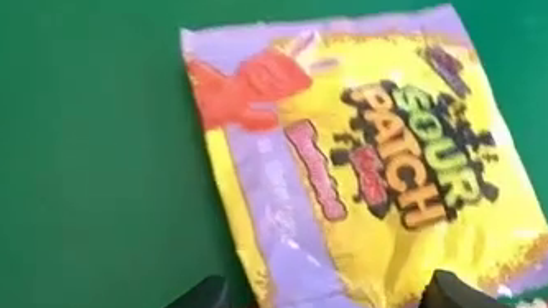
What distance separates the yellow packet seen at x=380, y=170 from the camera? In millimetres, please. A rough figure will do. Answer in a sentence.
The distance from the camera to the yellow packet seen at x=380, y=170 is 120 millimetres.

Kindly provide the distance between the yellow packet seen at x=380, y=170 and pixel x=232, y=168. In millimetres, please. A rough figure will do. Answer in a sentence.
The Euclidean distance from the yellow packet seen at x=380, y=170 to pixel x=232, y=168 measures 33 millimetres.

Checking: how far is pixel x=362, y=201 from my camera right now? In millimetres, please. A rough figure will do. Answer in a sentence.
The distance between the camera and pixel x=362, y=201 comes out to 116 millimetres.

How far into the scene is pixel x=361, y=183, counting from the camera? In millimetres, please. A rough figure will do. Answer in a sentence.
The depth of pixel x=361, y=183 is 118 millimetres.

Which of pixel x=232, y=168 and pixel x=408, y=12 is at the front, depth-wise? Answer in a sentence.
Between pixel x=232, y=168 and pixel x=408, y=12, the lens is nearest to pixel x=232, y=168.

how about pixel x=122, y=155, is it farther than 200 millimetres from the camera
no

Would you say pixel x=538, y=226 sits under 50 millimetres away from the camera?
no

